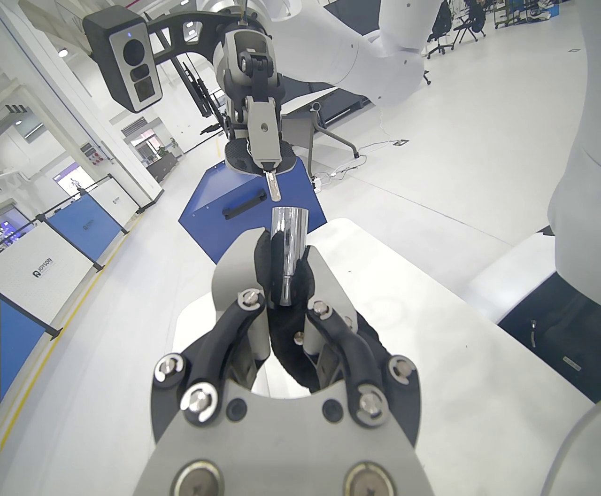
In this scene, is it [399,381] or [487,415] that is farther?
[487,415]

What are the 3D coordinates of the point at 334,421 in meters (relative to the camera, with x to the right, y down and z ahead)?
(0.012, 0.045, 0.058)

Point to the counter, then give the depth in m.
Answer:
(422, 306), 0.379 m

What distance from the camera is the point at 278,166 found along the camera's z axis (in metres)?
0.178

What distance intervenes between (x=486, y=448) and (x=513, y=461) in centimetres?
2.8

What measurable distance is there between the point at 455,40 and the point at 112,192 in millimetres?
8397

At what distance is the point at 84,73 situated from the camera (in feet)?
15.434

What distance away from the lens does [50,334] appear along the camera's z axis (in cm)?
251.7

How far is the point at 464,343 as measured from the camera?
1.017 feet

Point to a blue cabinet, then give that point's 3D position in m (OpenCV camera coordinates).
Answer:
(220, 202), at (-0.199, -0.147, 0.663)

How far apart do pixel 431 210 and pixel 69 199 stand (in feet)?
18.150

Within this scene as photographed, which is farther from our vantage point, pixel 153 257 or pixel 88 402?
pixel 153 257

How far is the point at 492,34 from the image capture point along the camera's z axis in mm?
4346

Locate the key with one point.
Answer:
[272,186]

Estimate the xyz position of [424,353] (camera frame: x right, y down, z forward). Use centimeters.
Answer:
(20.4, 15.1, 32.5)

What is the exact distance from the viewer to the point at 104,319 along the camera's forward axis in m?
2.303

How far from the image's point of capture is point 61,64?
3.829 m

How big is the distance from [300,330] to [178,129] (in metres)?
7.897

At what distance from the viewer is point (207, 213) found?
67.7cm

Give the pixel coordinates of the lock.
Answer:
(289, 244)

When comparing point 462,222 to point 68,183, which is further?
point 68,183
